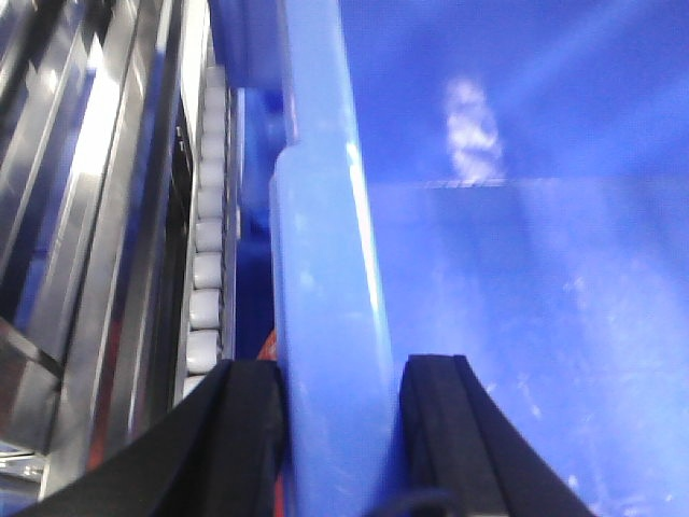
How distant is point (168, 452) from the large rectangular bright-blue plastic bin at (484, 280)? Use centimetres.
25.7 centimeters.
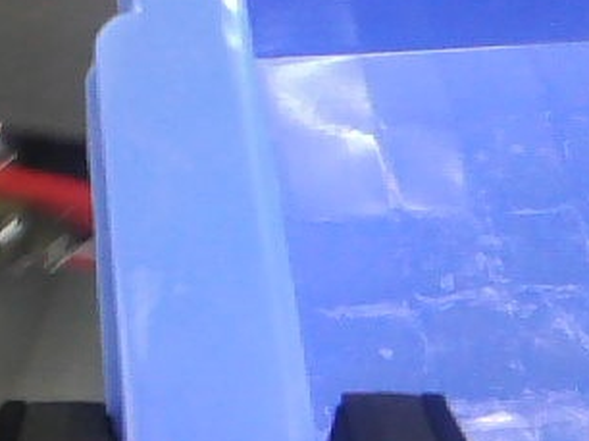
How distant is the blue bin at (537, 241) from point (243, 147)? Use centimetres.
21.8 centimeters.
